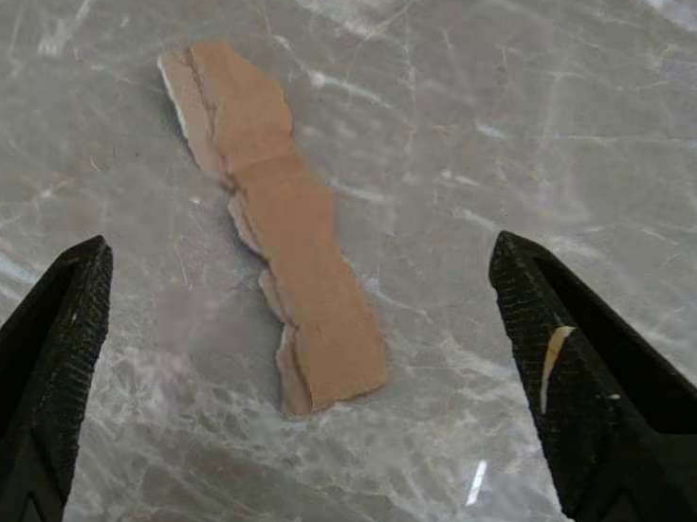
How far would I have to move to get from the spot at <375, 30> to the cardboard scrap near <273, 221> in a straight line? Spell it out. Ninety-eight millimetres.
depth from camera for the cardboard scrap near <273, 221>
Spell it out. One hundred seventy-eight millimetres.
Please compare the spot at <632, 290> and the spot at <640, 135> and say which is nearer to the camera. The spot at <632, 290>.
